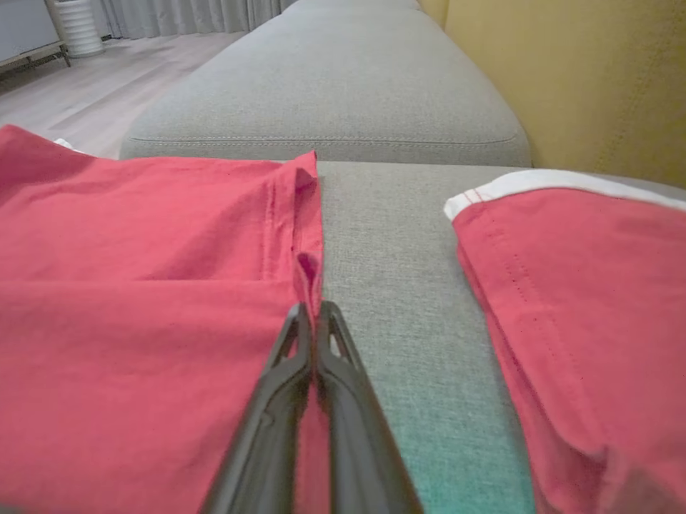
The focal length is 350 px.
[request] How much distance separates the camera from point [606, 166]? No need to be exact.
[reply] ~0.40 metres.
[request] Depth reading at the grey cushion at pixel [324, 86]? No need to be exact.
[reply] ~0.49 metres.
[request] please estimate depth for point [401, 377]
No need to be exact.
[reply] ~0.13 metres.
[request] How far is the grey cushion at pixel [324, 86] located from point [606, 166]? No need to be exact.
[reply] ~0.34 metres.
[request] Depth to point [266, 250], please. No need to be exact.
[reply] ~0.17 metres.
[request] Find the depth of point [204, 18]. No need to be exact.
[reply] ~3.08 metres.
